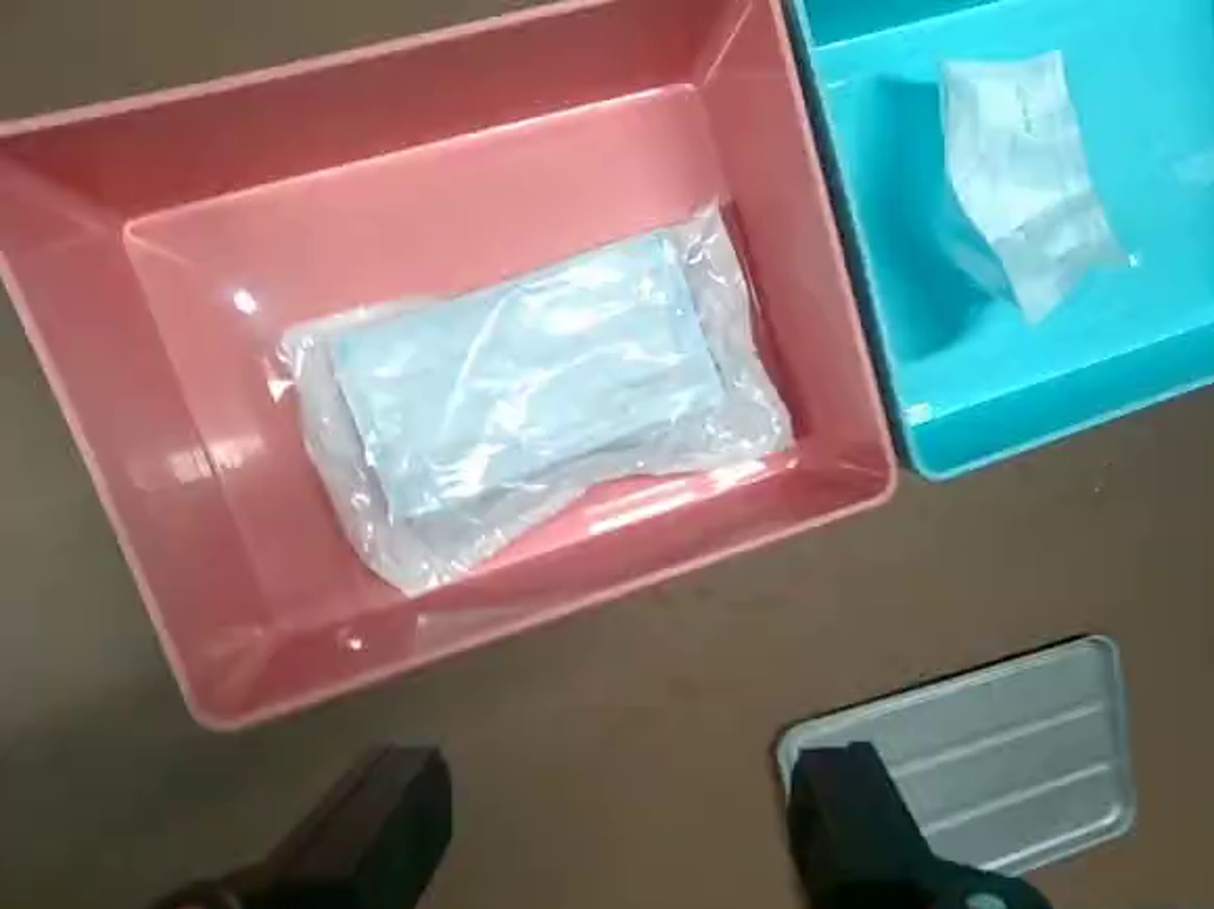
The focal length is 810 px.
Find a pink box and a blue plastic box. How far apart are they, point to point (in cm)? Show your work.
Pink box: at (189, 220), depth ≈ 38.5 cm
Blue plastic box: at (1200, 95), depth ≈ 49.3 cm
Difference in the image plane ≈ 56.9 cm
Depth difference = 49.3 − 38.5 = 10.8 cm
Total distance = √(difference in the image plane² + depth difference²) = √(56.9² + 10.8²) = 57.9 cm
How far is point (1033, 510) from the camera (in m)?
0.51
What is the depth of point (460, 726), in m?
0.45
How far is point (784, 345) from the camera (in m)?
0.43
